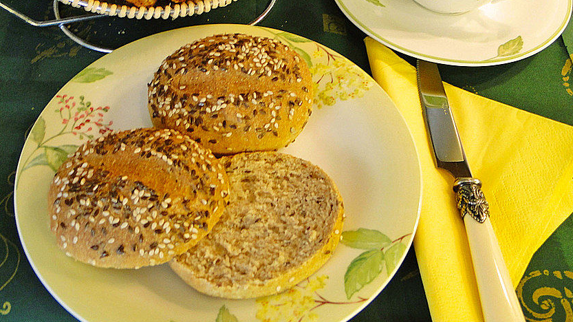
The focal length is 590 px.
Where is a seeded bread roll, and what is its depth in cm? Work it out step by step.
Position in the image: (136, 198)
Endpoints: (51, 219), (225, 176)
Apparent size = sqrt((225 - 51)^2 + (219 - 176)^2) = 179 px
Physical size: about 8.6 cm
Distance from the camera = focal length * physical size / apparent size = 590 * 8.6 / 179 = 28.3 cm
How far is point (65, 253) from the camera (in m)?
0.283
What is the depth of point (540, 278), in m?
0.287
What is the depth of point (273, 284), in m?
0.271
